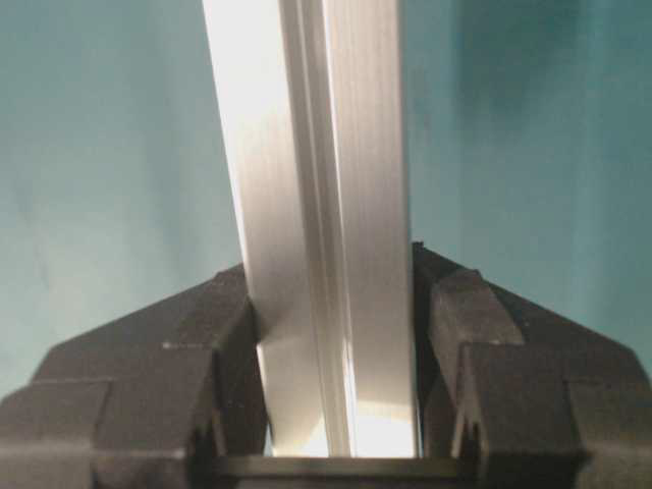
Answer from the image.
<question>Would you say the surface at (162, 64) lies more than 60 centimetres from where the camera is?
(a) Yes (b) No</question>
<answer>b</answer>
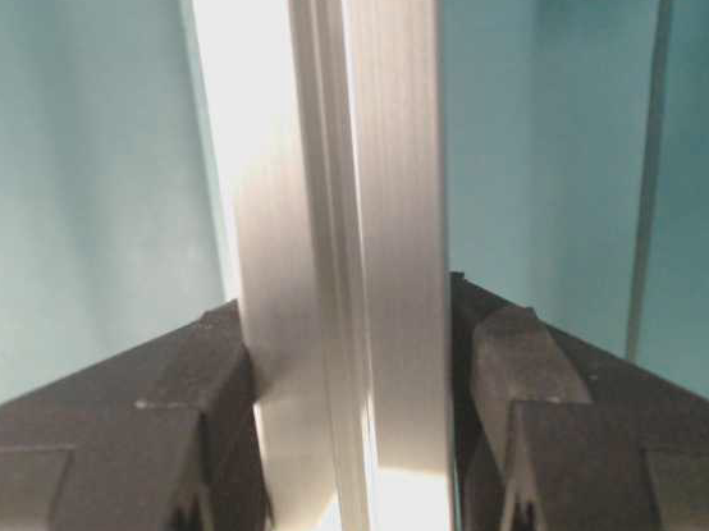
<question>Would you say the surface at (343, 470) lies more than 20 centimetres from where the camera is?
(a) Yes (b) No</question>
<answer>b</answer>
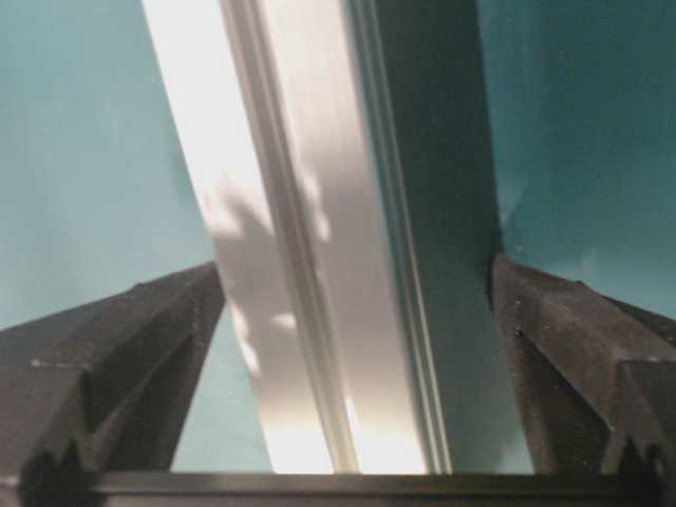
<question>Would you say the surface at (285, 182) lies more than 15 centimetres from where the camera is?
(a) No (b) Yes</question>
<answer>a</answer>
